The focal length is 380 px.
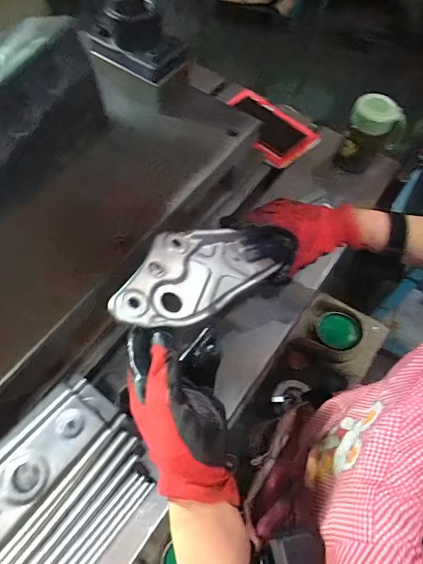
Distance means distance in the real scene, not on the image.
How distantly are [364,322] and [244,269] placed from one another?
1.090ft

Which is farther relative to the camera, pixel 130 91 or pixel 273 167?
pixel 273 167

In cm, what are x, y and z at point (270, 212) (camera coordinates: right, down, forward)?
(7.7, -9.0, 48.8)

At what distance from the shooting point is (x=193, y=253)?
17.98 inches

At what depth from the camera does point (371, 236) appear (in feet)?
1.563

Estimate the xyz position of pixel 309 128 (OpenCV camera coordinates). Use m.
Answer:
(0.198, -0.311, 0.756)

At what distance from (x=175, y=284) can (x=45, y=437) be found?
0.659 ft

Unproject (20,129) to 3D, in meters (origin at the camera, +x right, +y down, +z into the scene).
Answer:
(-0.219, -0.174, 0.430)

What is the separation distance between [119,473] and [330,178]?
0.592 m

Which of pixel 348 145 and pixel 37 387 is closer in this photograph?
pixel 37 387

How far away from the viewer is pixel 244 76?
118.2cm

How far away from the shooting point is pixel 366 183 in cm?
71.8

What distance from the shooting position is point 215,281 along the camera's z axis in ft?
1.525

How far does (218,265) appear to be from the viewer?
46.9 cm

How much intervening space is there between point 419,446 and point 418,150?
0.695 m

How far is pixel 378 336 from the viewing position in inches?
27.20

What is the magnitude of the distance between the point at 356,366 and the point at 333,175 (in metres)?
0.350

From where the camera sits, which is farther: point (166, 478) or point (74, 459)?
point (74, 459)

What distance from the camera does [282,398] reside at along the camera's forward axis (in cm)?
63.4

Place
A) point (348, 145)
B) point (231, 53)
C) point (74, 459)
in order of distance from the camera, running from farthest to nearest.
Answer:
point (231, 53) > point (348, 145) > point (74, 459)

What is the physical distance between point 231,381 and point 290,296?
157 mm

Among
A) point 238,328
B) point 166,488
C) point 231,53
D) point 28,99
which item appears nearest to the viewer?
point 166,488

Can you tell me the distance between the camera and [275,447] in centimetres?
51.6
